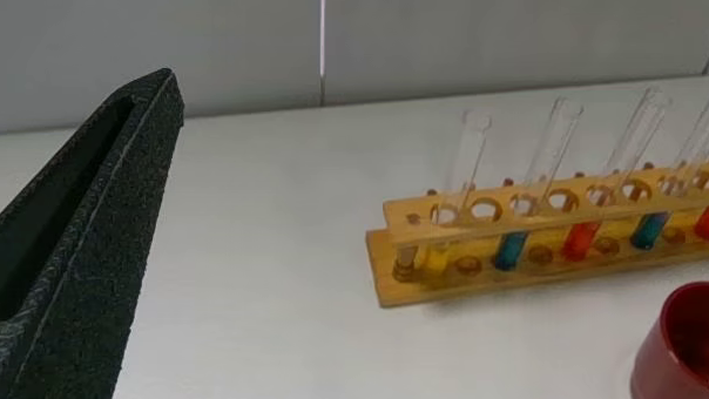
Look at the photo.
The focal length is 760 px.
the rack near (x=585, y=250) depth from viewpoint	58.6 cm
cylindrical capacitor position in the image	Cylindrical capacitor not found
